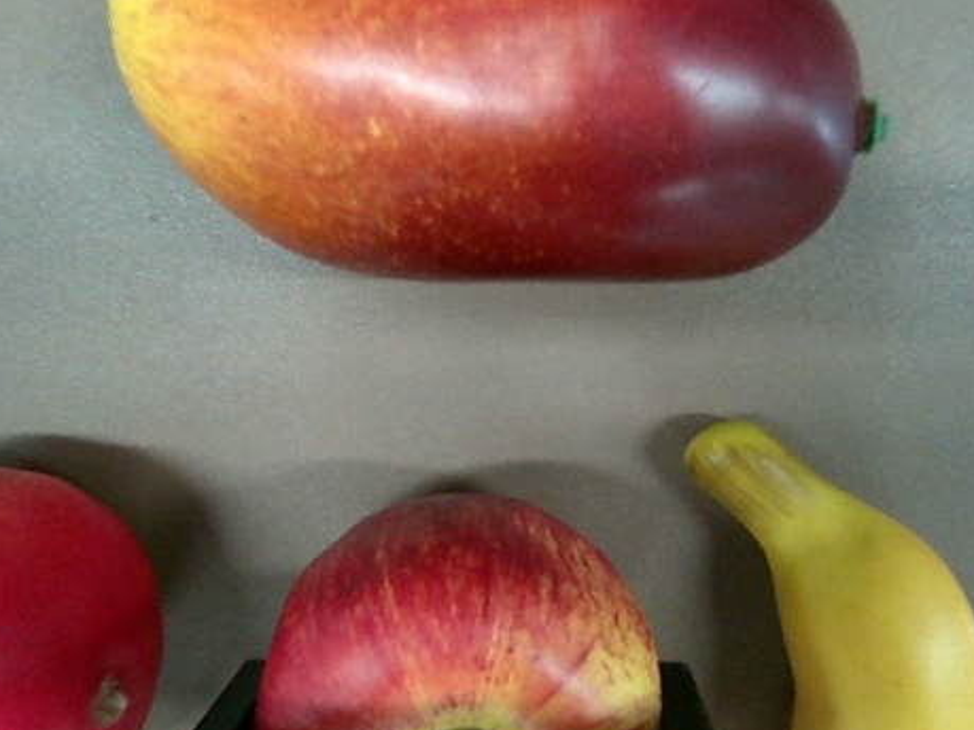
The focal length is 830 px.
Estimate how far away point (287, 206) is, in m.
0.13
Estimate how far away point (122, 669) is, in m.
0.15
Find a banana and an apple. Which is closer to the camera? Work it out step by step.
Banana: pixel (898, 707), depth ~ 15.6 cm
Apple: pixel (459, 714), depth ~ 12.1 cm
Depths: 12.1 < 15.6
Closer: apple
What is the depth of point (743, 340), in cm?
17.7
